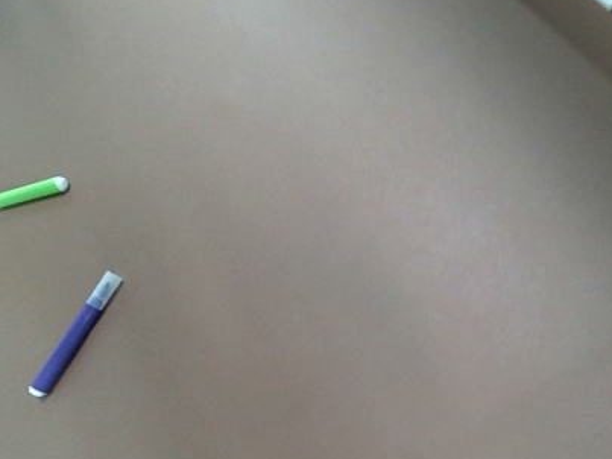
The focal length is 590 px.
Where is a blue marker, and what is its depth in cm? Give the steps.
Pixel: (91, 313)
Edge pixels: (36, 395), (116, 275)
Size in pixels = √((116 - 36)² + (395 - 275)²) = 144 px
Actual size ≈ 13.0 cm
Distance = focal length × actual size / size in pixels = 590 × 13.0 / 144 = 53.3 cm
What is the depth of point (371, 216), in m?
0.48
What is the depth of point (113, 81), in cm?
65.0
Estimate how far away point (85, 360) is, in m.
0.54
